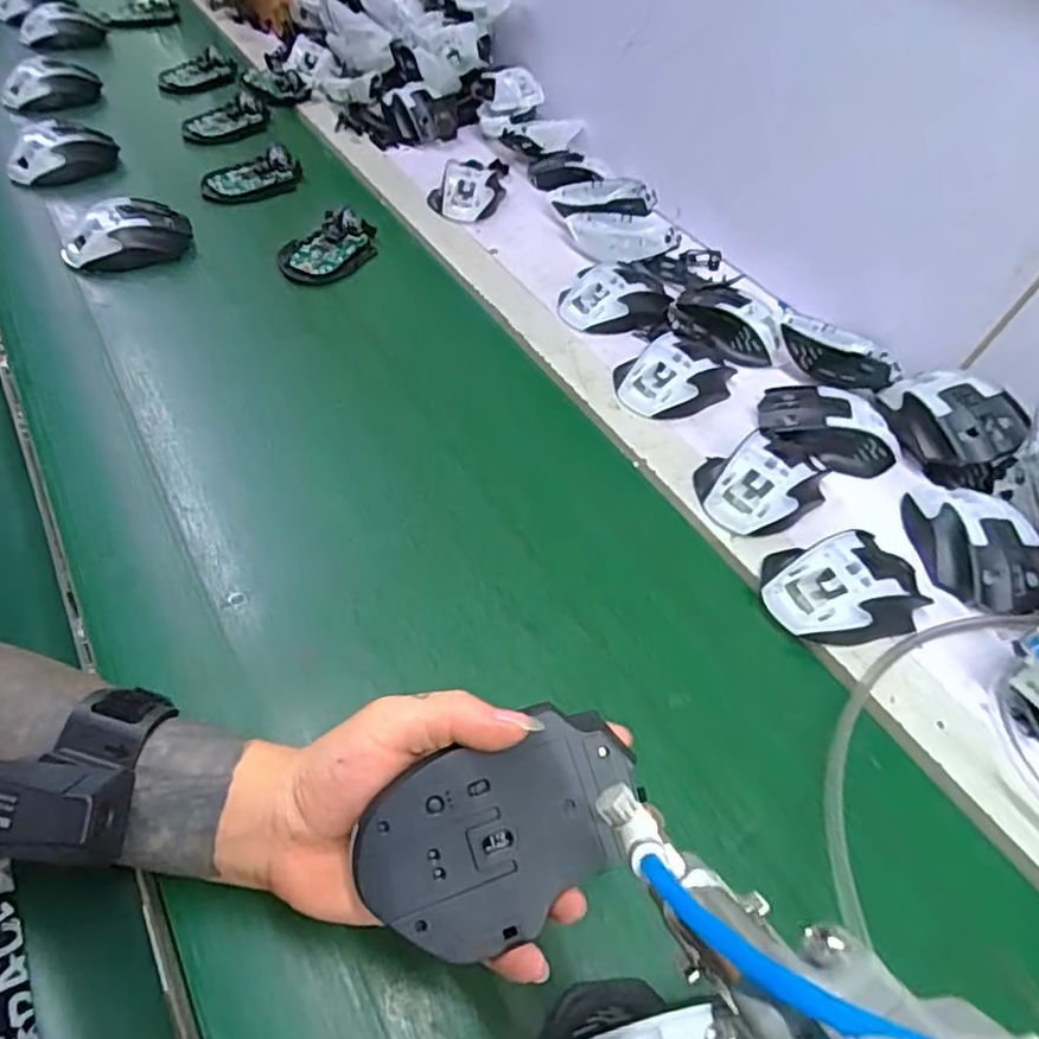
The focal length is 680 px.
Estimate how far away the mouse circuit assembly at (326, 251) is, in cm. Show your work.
Edges: (290, 281), (367, 220)
True size ~ 9.7 cm
Apparent size = sqrt((367 - 290)**2 + (281 - 220)**2) = 98 px
Distance from the camera = focal length * true size / apparent size = 680 * 9.7 / 98 = 67.3 cm
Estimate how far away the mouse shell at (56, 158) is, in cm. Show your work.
Edges: (7, 161), (119, 149)
True size ~ 12.2 cm
Apparent size = sqrt((119 - 7)**2 + (161 - 149)**2) = 113 px
Distance from the camera = focal length * true size / apparent size = 680 * 12.2 / 113 = 73.4 cm
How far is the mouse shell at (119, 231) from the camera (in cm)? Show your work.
Edges: (62, 244), (193, 244)
True size ~ 12.4 cm
Apparent size = 193 - 62 = 131 px
Distance from the camera = focal length * true size / apparent size = 680 * 12.4 / 131 = 64.4 cm
